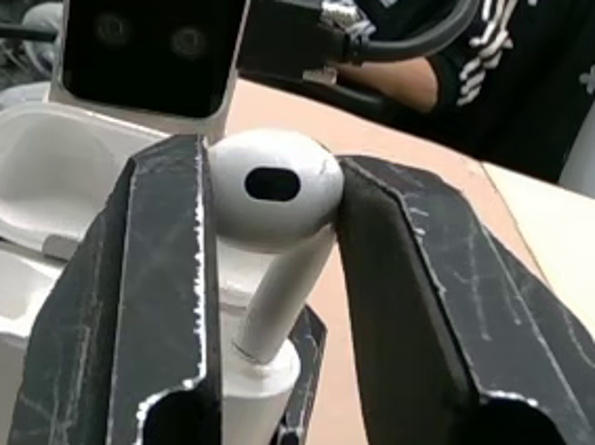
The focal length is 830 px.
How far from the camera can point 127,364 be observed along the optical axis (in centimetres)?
6.1

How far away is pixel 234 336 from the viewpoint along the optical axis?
131 mm

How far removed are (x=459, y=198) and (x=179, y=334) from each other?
0.116 ft

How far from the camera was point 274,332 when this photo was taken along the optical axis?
128 mm

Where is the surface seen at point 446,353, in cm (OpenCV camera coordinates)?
(1.1, 1.0, 6.6)

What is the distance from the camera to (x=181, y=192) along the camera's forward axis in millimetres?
80

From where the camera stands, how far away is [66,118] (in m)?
0.140

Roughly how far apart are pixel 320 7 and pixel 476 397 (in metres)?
0.154

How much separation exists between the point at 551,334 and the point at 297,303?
5.8 centimetres

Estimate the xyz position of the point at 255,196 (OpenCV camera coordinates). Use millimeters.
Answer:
(-5, -3, 98)

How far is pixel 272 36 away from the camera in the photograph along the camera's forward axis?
0.662 feet

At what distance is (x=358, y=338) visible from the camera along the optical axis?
0.090m

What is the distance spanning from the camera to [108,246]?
0.235ft

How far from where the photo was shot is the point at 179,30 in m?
0.182

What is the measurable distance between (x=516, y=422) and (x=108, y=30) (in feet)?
0.466

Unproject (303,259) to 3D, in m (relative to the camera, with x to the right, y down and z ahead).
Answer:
(0.001, 0.004, 0.110)
